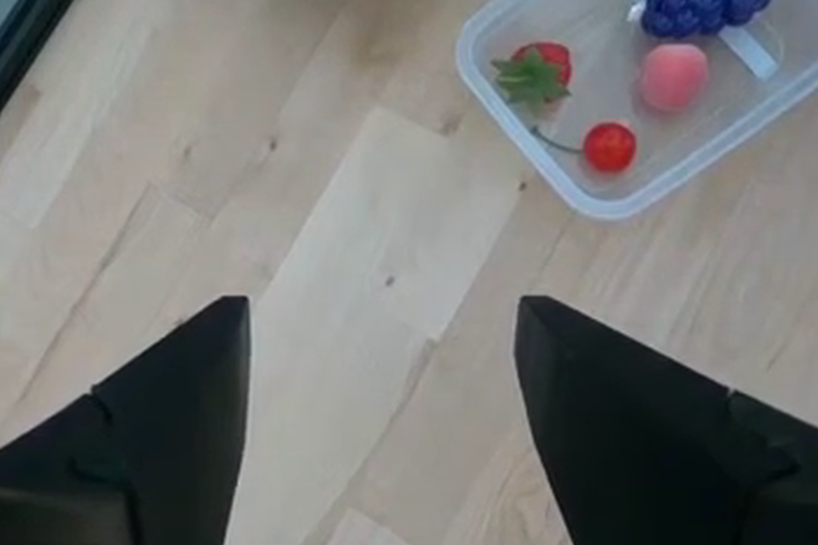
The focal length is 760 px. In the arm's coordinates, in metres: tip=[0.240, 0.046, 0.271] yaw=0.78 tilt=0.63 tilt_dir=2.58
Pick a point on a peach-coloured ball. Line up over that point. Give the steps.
Peach-coloured ball: at (674, 68)
Where the gripper would land: (435, 385)
Offset right in the picture ~ 0.122 m
Offset up in the picture ~ 0.146 m
Picture right, in the arm's axes = (cos(yaw), sin(yaw)) = (cos(0.78), sin(0.78)) = (0.711, 0.703)
Picture up, in the arm's axes = (-sin(yaw), cos(yaw)) = (-0.703, 0.711)
Move = offset right * picture right + offset up * picture up = 0.122 * (0.711, 0.703) + 0.146 * (-0.703, 0.711) = (-0.016, 0.190) m
Goal = tip + move = (0.240, 0.046) + (-0.016, 0.190) = (0.224, 0.236) m
Length of the move = sqrt((-0.016)**2 + 0.190**2) = 0.191 m
Already lined up (within 0.02 m)? 0.191 >= 0.02, so no
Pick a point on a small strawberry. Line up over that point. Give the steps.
Small strawberry: at (534, 73)
Where the gripper would land: (435, 385)
Offset right in the picture ~ 0.057 m
Offset up in the picture ~ 0.150 m
Picture right, in the arm's axes = (cos(yaw), sin(yaw)) = (cos(0.78), sin(0.78)) = (0.711, 0.703)
Picture up, in the arm's axes = (-sin(yaw), cos(yaw)) = (-0.703, 0.711)
Move = offset right * picture right + offset up * picture up = 0.057 * (0.711, 0.703) + 0.150 * (-0.703, 0.711) = (-0.065, 0.147) m
Goal = tip + move = (0.240, 0.046) + (-0.065, 0.147) = (0.175, 0.193) m
Length of the move = sqrt((-0.065)**2 + 0.147**2) = 0.161 m
Already lined up (within 0.02 m)? 0.161 >= 0.02, so no
